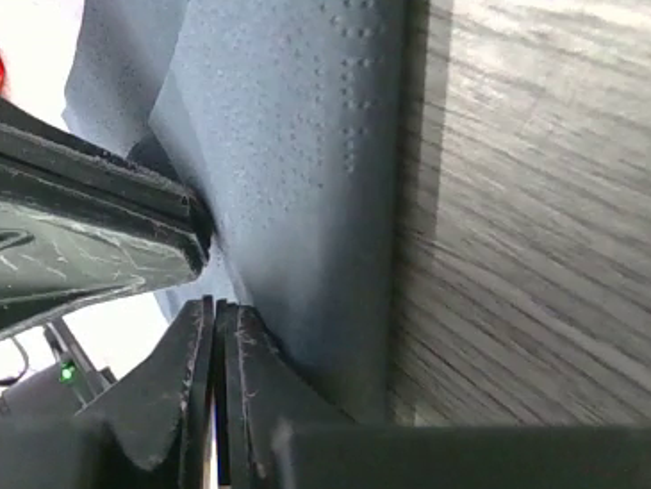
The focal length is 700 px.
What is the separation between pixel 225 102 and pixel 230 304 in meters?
0.047

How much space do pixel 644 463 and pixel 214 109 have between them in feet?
0.289

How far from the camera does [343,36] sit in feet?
0.254

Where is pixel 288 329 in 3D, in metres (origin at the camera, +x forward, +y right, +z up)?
(0.124, -0.007, -0.015)

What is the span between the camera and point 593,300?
74mm

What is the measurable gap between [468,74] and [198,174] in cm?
7.9

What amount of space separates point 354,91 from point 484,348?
0.037 metres

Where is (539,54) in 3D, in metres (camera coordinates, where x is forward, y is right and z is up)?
(0.065, 0.019, 0.017)

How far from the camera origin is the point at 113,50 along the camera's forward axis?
0.512ft

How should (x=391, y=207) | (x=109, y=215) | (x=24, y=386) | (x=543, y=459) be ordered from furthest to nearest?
(x=24, y=386)
(x=109, y=215)
(x=391, y=207)
(x=543, y=459)

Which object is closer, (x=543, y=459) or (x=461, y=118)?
(x=543, y=459)

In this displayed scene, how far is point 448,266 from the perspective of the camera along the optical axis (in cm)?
9.1

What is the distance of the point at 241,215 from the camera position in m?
0.121

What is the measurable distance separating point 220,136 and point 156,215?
0.117 feet

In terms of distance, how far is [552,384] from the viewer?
3.34 inches

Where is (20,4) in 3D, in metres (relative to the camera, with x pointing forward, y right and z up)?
(0.211, -0.097, 0.077)

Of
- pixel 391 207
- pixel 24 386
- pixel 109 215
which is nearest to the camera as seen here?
pixel 391 207

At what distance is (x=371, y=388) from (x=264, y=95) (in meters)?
0.052

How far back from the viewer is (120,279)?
0.489ft

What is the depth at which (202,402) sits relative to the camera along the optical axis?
0.334ft

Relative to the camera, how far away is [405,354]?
0.110 m

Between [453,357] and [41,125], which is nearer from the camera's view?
[453,357]

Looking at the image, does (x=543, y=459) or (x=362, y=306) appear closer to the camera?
(x=543, y=459)
